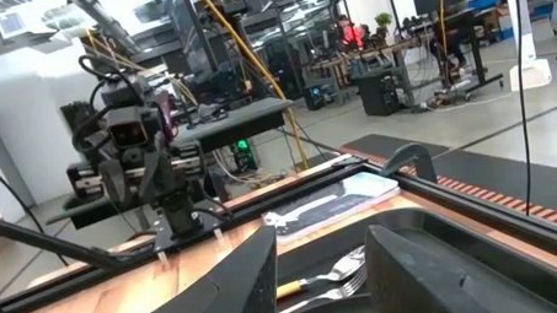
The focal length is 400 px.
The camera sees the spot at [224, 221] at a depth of 0.75 m.
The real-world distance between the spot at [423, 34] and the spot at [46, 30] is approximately 4.50 m.
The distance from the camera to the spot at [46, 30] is 4.86 m.
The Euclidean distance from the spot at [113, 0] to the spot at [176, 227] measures 5.16 m.
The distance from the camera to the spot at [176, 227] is 0.74 m.
